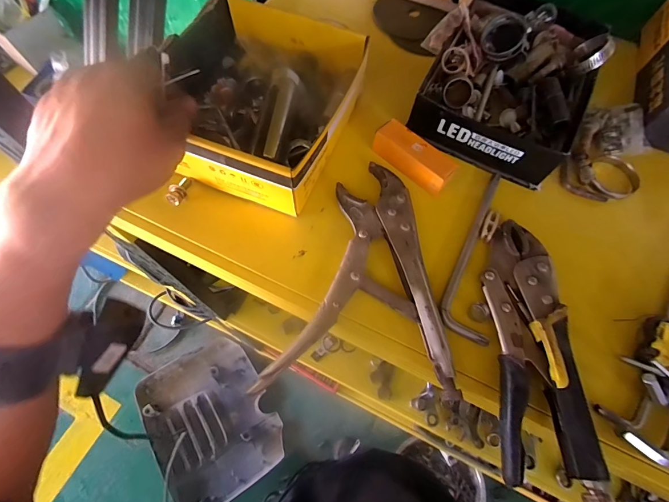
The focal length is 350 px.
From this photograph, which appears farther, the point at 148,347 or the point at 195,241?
the point at 148,347

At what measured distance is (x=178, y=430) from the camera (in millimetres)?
1339

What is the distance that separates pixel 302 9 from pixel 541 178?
428 mm

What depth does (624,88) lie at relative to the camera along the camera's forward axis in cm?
42.5

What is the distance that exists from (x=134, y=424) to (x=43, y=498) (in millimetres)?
351

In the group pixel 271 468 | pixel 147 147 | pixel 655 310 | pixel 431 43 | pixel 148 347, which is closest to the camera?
pixel 147 147

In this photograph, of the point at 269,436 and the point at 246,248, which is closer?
the point at 246,248

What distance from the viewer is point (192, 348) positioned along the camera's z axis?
1.46m

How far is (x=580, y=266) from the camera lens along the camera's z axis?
31.9 cm

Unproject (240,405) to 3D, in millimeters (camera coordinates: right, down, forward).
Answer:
(-384, 631, 1407)

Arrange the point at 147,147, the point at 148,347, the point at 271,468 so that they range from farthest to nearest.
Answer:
the point at 148,347 → the point at 271,468 → the point at 147,147

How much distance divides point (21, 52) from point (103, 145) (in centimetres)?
111.4

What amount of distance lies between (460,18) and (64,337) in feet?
1.47

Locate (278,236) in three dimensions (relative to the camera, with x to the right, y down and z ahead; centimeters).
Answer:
(-5.1, -1.4, 31.7)

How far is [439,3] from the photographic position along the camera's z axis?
0.44m

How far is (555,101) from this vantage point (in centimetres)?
33.6

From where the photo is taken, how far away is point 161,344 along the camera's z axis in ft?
4.84

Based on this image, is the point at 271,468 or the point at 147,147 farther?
the point at 271,468

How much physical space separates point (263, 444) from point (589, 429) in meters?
1.35

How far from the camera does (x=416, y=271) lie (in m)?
0.29

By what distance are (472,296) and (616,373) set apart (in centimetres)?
12.3

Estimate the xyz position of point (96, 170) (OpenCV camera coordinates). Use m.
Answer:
(-0.133, -0.045, 0.194)

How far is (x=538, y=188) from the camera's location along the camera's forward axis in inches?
13.47
